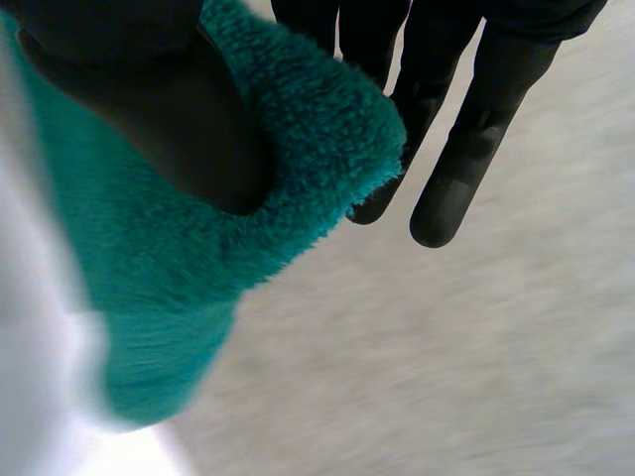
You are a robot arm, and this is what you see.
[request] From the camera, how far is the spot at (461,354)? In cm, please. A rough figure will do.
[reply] ~57 centimetres.
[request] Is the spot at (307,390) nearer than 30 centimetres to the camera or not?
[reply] No.
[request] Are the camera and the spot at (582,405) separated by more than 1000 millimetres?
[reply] No.
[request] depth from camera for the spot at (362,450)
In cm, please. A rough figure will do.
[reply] ~57 centimetres.
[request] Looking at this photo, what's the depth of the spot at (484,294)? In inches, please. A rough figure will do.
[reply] ~23 inches.
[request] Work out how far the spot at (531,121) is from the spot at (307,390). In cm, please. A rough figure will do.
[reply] ~52 centimetres.
